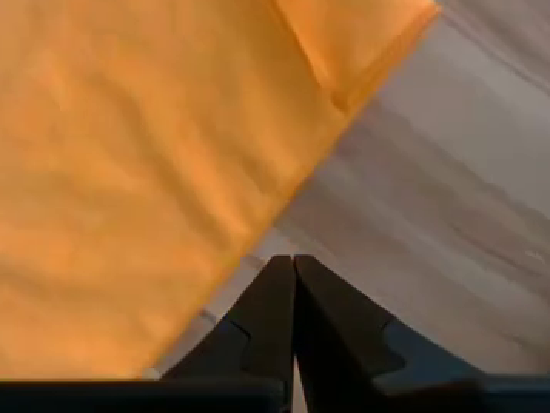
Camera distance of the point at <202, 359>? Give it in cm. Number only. 6.3
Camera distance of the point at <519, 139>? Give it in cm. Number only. 25.0
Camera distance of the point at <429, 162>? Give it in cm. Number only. 25.2
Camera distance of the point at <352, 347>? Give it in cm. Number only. 6.7
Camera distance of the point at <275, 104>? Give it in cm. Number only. 25.3
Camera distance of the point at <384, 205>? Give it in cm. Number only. 25.4
